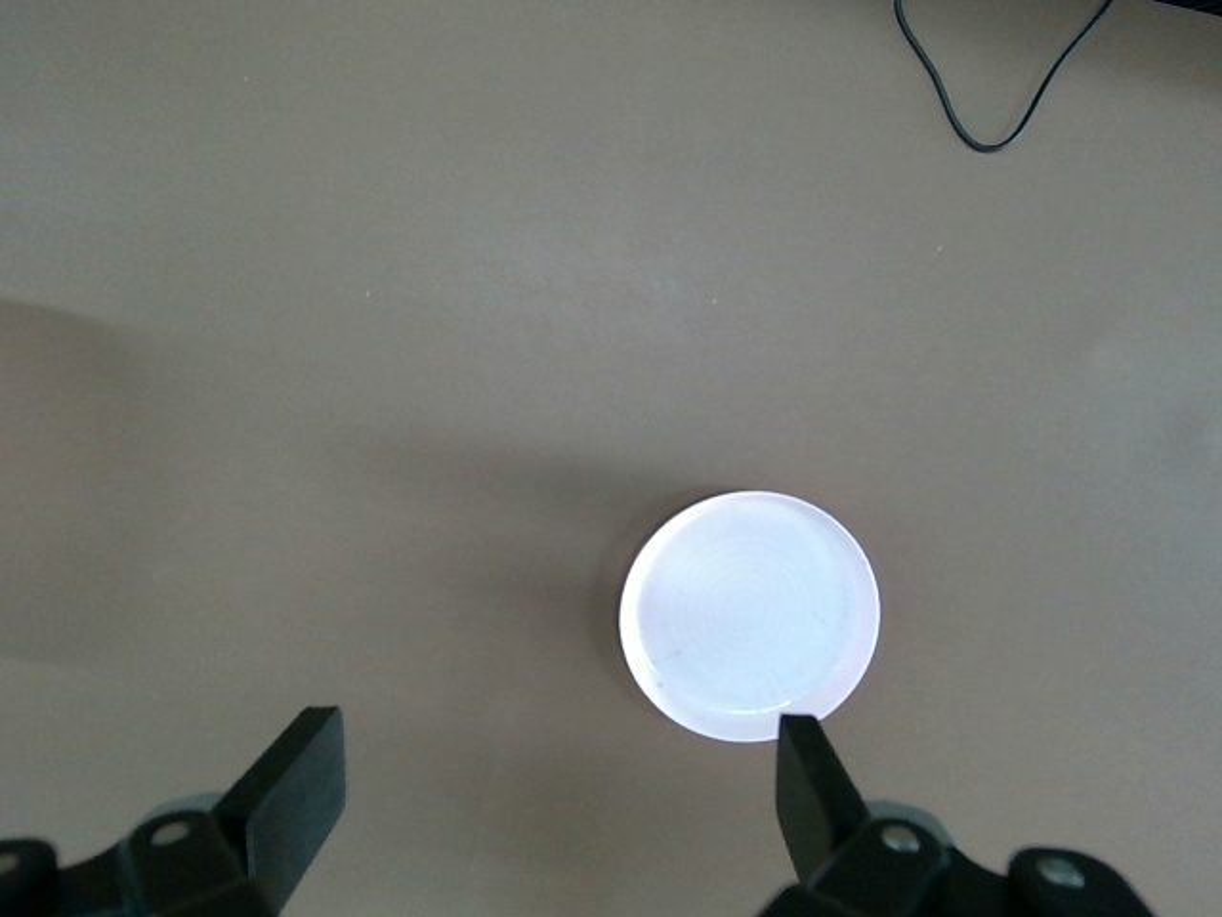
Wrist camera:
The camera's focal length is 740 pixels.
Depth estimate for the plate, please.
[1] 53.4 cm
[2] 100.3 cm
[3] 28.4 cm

1

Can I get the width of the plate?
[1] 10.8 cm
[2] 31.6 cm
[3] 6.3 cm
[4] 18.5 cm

4

